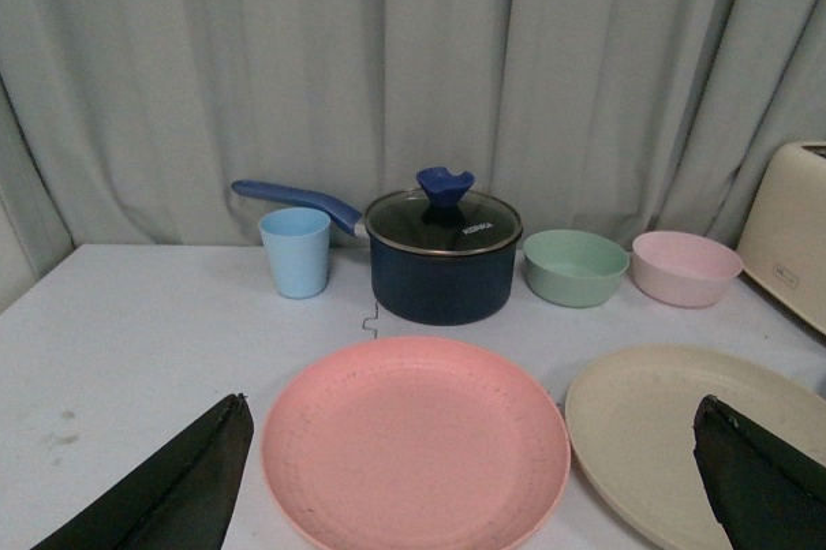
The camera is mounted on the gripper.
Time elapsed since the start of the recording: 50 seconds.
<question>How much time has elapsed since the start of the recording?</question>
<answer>50 seconds.</answer>
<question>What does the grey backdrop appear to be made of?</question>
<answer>It appears to be made of fabric.</answer>
<question>Along the direction of approach, how far does the pink plate near <415, 448> lie ahead of the tips, in centimetres? Round it. Tell me briefly.</question>
<answer>Around 23cm to go.</answer>
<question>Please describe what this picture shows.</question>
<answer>The picture shows a white tabletop holding two large round plates, a lidded saucepan, a cup, two small bowls and a cream-coloured appliance, with the dark fingers of a gripper in the foreground.</answer>
<question>For alignment with the pink plate near <415, 448>, how should the TCP move sideways and vertically in the tool frame, in centimetres? Round it. Answer in a sentence.</question>
<answer>The offset is 1cm left and 26cm down.</answer>
